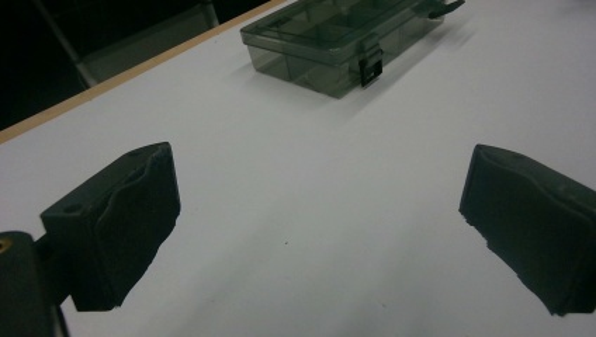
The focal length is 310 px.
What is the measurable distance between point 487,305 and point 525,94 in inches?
7.13

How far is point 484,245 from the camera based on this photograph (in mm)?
152

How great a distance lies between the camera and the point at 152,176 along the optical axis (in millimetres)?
81

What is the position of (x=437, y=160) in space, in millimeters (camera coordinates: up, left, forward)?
(5, -92, 200)

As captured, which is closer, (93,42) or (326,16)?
(326,16)

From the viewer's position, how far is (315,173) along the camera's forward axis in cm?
21.1

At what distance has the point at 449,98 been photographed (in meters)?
0.247

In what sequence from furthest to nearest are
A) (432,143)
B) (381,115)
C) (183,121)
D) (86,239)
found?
1. (183,121)
2. (381,115)
3. (432,143)
4. (86,239)

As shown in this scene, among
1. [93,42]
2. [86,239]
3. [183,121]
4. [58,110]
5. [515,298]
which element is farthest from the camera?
[93,42]

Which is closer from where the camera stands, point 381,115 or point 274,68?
point 381,115

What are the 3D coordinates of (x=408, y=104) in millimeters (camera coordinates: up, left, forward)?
(53, -91, 252)

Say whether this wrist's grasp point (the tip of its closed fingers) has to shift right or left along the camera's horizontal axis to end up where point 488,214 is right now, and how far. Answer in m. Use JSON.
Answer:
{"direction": "right", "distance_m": 0.047}

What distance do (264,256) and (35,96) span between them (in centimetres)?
169.8

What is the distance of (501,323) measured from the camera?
4.98 inches

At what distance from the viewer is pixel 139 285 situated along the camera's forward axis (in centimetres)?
16.9

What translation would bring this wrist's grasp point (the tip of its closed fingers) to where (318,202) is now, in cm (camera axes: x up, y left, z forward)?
(-2.6, -0.8, 8.4)

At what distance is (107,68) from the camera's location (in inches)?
60.46

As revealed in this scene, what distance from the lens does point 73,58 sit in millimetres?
1388

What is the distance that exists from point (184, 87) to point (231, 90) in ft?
0.215

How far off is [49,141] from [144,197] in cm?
32.4

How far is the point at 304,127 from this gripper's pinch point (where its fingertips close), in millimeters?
148

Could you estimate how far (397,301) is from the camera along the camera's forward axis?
0.460 ft

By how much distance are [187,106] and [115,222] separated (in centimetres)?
27.1

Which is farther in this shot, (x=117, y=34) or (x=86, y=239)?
(x=117, y=34)

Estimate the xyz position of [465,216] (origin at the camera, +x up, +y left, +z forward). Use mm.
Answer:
(-15, -51, 91)

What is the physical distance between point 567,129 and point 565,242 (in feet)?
0.620

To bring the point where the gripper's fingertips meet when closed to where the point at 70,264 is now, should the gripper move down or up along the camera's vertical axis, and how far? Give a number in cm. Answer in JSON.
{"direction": "down", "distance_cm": 2.5}
